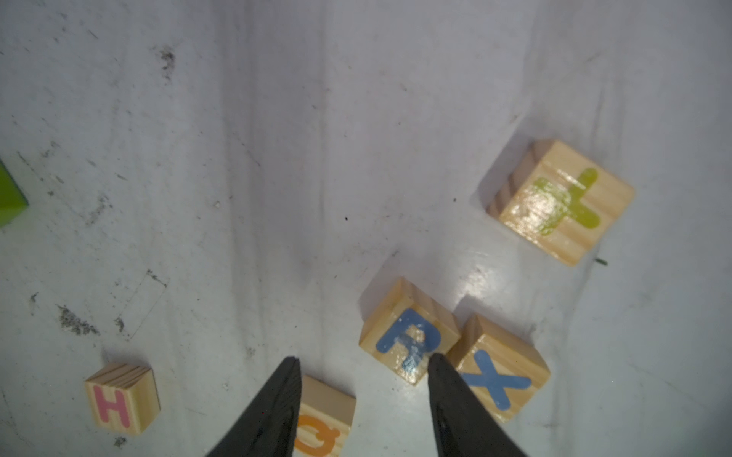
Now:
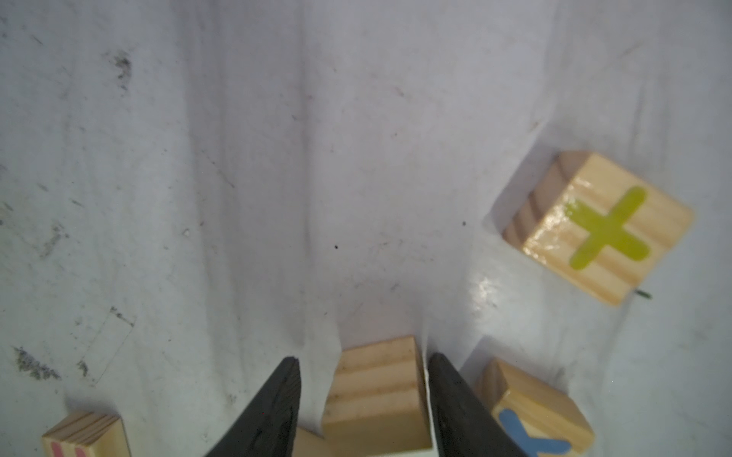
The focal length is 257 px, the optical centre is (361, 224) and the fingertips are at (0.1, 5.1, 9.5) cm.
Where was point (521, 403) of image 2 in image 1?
[492, 345]
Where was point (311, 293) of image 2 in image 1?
[323, 259]
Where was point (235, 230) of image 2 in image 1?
[259, 203]
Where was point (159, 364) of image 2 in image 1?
[188, 320]
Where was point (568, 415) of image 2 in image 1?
[531, 357]
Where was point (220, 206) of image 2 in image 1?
[247, 182]
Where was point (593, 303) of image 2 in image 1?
[560, 268]
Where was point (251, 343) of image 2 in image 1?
[270, 302]
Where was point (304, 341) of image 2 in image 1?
[316, 301]
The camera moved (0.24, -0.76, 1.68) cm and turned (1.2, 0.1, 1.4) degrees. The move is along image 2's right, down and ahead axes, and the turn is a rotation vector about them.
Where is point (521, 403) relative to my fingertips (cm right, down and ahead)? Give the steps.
In image 1: (492, 345)
Lens distortion: small
Corrected for the turn = (492, 345) rotated by (-1.2, -0.1, -1.4) degrees = (496, 348)
Shift in y = 348 - 403 = -55 px
Pixels from centre = 348 - 224 = 124 px
Depth = (focal length * move down - pixels from centre * move ahead) / shift = (257 * (-0.76) - 124 * 1.68) / (-55) = (-195.32 - 208.32) / (-55) = -403.64 / (-55) = 7.3 cm
Right of the camera ≈ 4.6 cm
Down from the camera ≈ 4.8 cm
From the fingertips = (right, down, depth) - fingertips = (4.6, 4.8, 7.3) - (0.1, 5.1, 9.5) = (4.5, -0.3, -2.2) cm
Between the fingers? maybe
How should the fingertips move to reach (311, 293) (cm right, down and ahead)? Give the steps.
In image 1: (323, 259)
Lens distortion: small
Corrected for the turn = (323, 259) rotated by (-1.2, -0.1, -1.4) degrees = (323, 265)
Shift in y = 265 - 293 = -28 px
Pixels from centre = 265 - 224 = 41 px
Depth = (focal length * move down - pixels from centre * move ahead) / shift = (257 * (-0.76) - 41 * 1.68) / (-28) = (-195.32 - 68.88) / (-28) = -264.2 / (-28) = 9.4 cm
Right of the camera = (x - centre x) * depth / focal length = (311 - 361) * 9.4 / 257 = -1.8 cm
Down from the camera = (y - centre y) * depth / focal length = (293 - 224) * 9.4 / 257 = 2.5 cm
From the fingertips = (right, down, depth) - fingertips = (-1.8, 2.5, 9.4) - (0.1, 5.1, 9.5) = (-1.9, -2.6, -0.1) cm
Between the fingers? no
